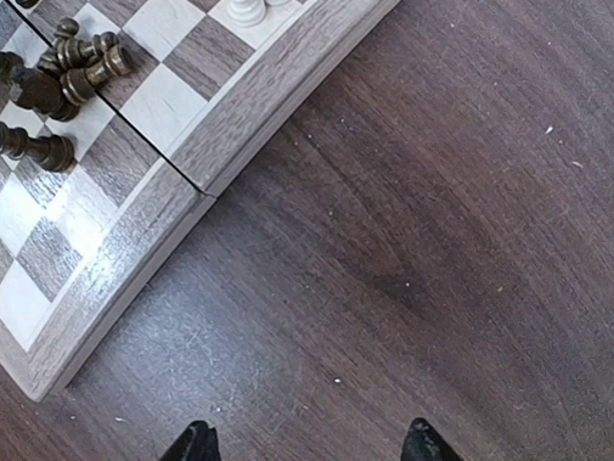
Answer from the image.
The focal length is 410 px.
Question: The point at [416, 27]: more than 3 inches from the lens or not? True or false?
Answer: true

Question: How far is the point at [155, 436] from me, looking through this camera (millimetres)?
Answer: 189 millimetres

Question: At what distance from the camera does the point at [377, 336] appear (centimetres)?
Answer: 18.4 centimetres

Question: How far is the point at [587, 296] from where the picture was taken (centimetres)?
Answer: 17.8 centimetres

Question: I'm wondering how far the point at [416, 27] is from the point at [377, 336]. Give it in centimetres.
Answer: 15.0 centimetres

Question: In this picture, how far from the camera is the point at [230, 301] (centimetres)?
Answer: 18.7 centimetres

